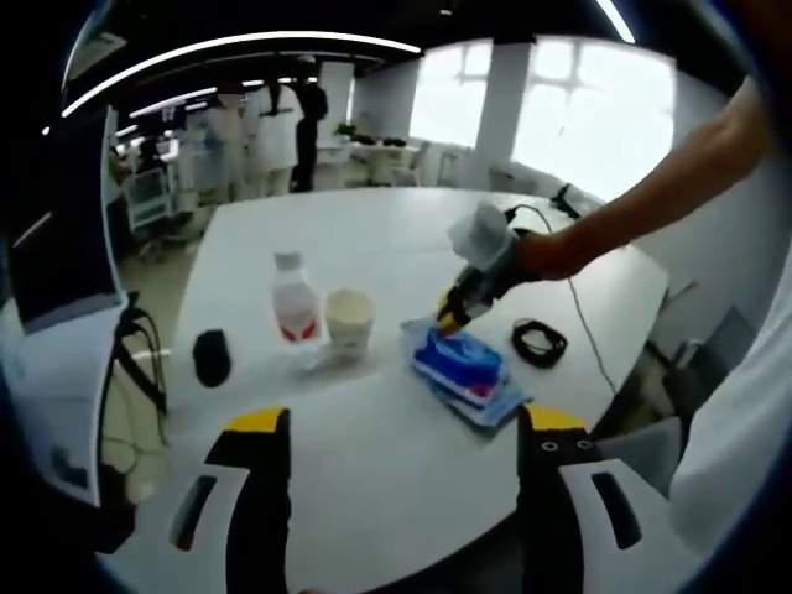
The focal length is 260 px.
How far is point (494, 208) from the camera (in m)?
0.268
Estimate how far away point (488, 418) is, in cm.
29.9
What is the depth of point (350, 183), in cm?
357.6
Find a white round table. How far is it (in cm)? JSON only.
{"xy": [371, 470], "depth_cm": 24.6}
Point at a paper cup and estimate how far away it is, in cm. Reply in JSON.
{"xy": [349, 322], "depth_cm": 32.0}
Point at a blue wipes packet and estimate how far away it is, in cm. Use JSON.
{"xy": [460, 369], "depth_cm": 34.8}
